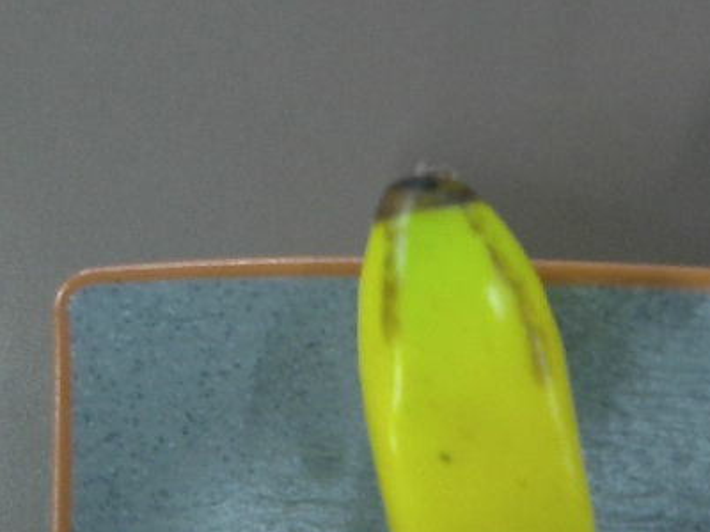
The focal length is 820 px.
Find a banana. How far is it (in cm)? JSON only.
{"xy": [465, 382], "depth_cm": 12.7}
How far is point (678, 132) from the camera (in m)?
0.203
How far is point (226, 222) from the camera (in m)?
0.224
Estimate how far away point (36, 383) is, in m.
0.235
